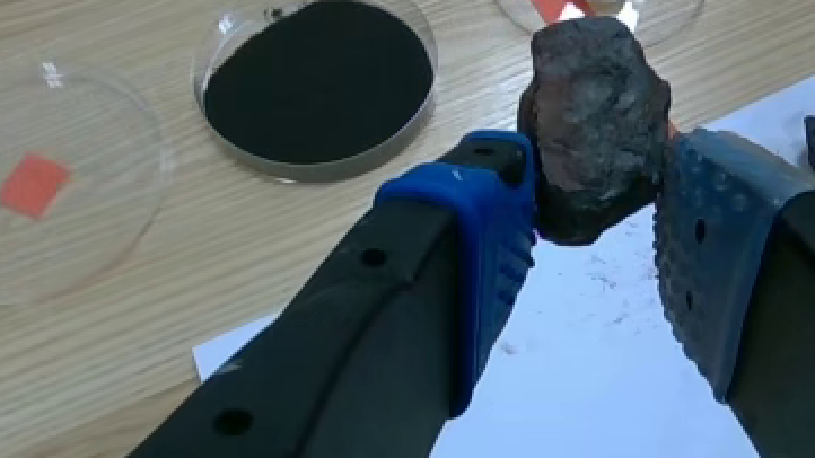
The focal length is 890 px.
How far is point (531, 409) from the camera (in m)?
0.26
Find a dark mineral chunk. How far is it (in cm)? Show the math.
Pixel: (592, 102)
Endpoints: (593, 19), (593, 240)
Size in the image = 240 - 19 = 221 px
Real size: about 3.7 cm
Distance = focal length * real size / size in the image = 890 * 3.7 / 221 = 14.9 cm
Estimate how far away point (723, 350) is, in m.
0.13
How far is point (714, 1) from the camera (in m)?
0.35
